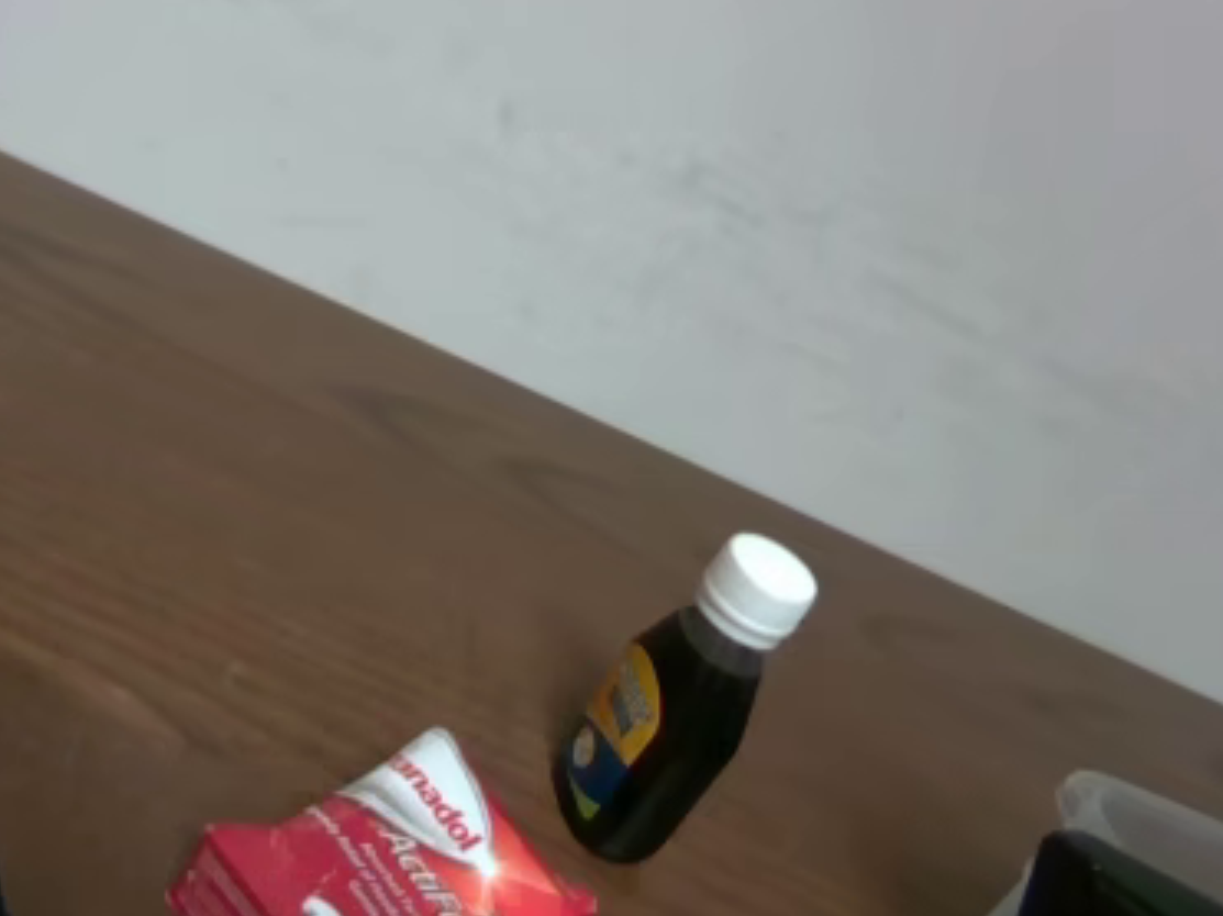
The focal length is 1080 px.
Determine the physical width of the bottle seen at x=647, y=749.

roughly 1.7in

